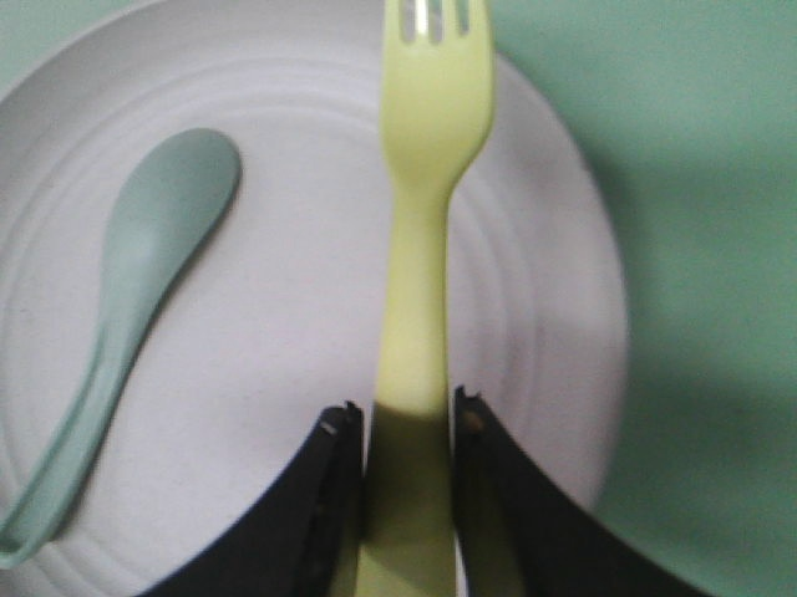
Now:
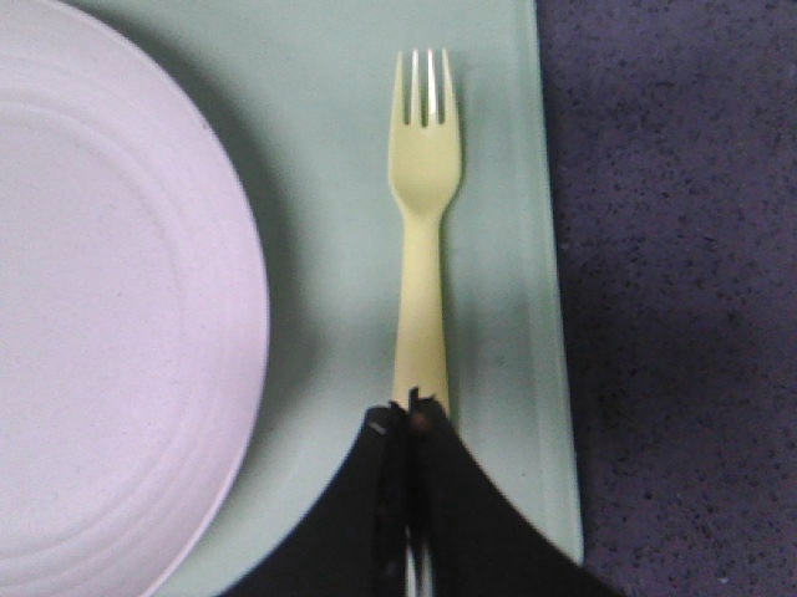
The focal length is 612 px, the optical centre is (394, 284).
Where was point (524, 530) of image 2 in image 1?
on the gripper
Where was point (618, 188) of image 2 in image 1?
out of view
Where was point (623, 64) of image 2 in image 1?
out of view
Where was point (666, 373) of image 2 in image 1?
out of view
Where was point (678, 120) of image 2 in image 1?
out of view
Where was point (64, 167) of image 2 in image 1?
[374, 186]
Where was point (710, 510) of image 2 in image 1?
out of view
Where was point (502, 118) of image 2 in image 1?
out of view
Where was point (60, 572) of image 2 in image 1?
out of view
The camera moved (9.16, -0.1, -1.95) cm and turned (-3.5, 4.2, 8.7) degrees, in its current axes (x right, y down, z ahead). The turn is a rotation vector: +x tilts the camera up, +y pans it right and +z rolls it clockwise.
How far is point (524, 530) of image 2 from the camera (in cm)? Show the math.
In image 1: it moves with the camera, so can't triangulate
Estimated depth ~ 7.3 cm
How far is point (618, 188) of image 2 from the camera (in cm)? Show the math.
In image 1: out of view, so can't triangulate
Estimated depth ~ 21.4 cm
